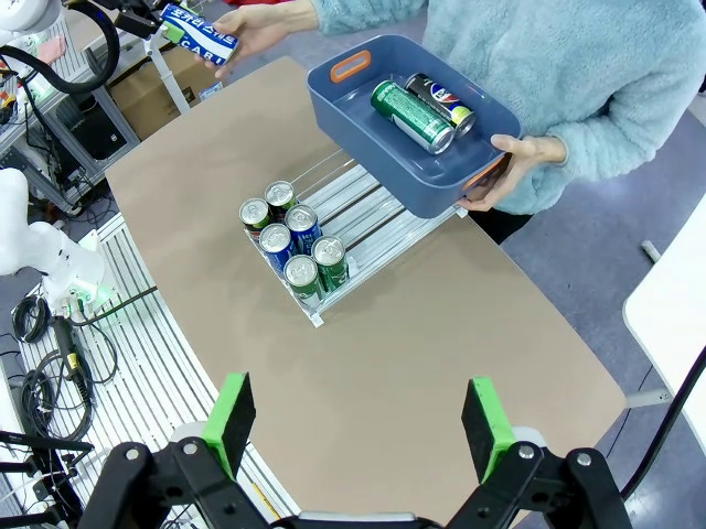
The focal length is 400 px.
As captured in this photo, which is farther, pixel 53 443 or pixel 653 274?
pixel 653 274

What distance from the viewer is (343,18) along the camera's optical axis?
58.9cm

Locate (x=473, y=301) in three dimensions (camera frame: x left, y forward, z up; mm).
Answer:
(-226, 714, -53)

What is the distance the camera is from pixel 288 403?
66.7 centimetres

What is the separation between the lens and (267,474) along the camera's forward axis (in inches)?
28.82

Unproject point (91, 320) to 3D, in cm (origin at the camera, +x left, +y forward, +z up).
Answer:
(65.5, 84.4, -11.8)

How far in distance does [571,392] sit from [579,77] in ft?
1.786

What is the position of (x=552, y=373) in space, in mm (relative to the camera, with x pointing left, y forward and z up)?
(-370, 657, -185)

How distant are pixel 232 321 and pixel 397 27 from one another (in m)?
2.368

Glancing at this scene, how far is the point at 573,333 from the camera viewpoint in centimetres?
68.1

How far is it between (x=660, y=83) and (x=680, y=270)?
1.759 feet

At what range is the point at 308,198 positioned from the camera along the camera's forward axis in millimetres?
805

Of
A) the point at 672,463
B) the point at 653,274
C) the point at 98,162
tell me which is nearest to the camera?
the point at 653,274

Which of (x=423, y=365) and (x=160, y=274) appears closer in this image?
(x=423, y=365)

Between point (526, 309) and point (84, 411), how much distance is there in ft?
3.394

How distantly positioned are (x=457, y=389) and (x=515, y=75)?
20.95 inches

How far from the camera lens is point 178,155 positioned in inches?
34.64

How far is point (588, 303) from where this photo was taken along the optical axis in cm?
161.7

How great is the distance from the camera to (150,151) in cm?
89.3

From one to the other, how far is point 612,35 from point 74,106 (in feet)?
8.190

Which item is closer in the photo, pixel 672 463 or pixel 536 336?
pixel 536 336

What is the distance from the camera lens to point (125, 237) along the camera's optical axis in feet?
3.158

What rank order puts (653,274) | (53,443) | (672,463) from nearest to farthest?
(53,443) → (653,274) → (672,463)
